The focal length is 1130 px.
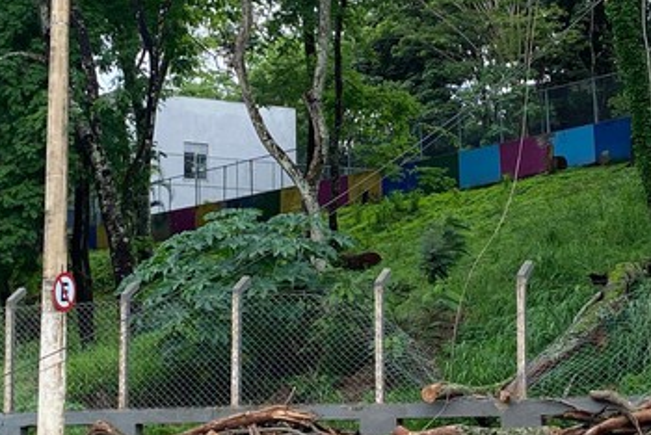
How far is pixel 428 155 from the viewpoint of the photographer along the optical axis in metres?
40.6

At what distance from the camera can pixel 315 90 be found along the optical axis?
2230 cm

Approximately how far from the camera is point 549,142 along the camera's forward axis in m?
36.1

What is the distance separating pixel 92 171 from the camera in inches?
984

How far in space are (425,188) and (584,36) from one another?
11.8 meters

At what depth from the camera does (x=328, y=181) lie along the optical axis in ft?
137

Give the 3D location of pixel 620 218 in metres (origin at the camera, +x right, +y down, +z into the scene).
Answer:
(6.17, 0.02, 23.35)

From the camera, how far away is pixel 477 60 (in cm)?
4517

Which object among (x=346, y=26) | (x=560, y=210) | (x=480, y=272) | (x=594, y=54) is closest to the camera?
(x=480, y=272)

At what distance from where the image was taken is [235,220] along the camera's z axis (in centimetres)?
1727

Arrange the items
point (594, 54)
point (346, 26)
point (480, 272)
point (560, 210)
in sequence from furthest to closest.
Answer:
point (594, 54) → point (346, 26) → point (560, 210) → point (480, 272)

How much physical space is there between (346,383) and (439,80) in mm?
32970

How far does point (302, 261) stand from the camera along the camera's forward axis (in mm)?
16732

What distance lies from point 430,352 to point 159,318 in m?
4.03

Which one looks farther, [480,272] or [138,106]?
[138,106]

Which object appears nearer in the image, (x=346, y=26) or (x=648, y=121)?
(x=648, y=121)

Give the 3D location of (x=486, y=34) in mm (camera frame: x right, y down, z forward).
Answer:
(6358, -7244, 44223)

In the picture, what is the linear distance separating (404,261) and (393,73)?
24.2 metres

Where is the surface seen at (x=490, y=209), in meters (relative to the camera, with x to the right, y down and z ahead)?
(4.58, -0.23, 31.22)

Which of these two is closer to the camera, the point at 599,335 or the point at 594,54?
the point at 599,335

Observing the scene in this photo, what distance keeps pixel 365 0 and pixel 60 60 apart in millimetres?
17699

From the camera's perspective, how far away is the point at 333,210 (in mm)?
29845

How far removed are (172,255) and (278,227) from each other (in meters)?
1.65
